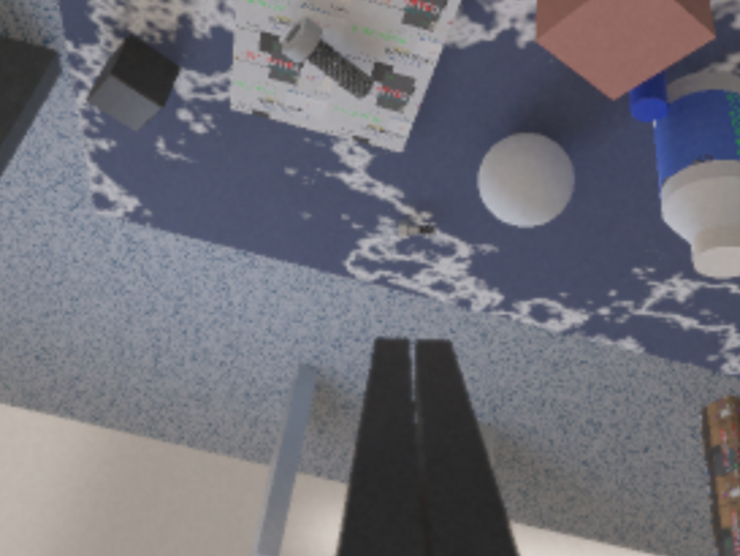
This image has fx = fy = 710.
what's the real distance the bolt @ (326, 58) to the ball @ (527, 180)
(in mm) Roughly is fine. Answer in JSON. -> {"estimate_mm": 142}
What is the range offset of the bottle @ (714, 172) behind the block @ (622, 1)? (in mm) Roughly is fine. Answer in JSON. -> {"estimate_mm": 60}
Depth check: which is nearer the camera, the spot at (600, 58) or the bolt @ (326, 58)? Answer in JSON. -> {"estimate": "spot at (600, 58)"}
